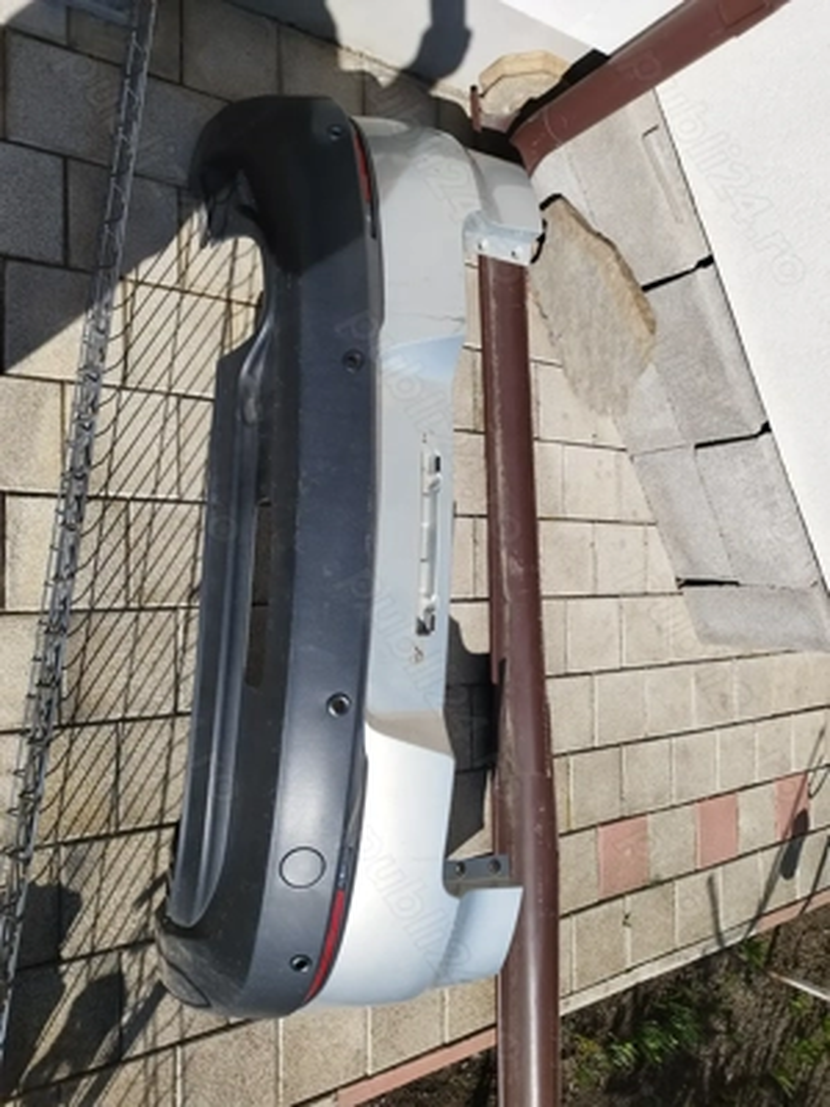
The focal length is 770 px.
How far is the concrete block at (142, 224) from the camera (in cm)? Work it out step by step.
Endpoints: (67, 216), (178, 216)
Physical size ≈ 20.8 cm
Size in the image = 178 - 67 = 111 px
Depth = focal length · physical size / size in the image = 770 · 20.8 / 111 = 144.3 cm
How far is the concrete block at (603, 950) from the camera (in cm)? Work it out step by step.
Endpoints: (621, 901), (574, 989)
Physical size ≈ 26.6 cm
Size in the image = √((621 - 574)² + (989 - 901)²) = 100 px
Depth = focal length · physical size / size in the image = 770 · 26.6 / 100 = 204.8 cm
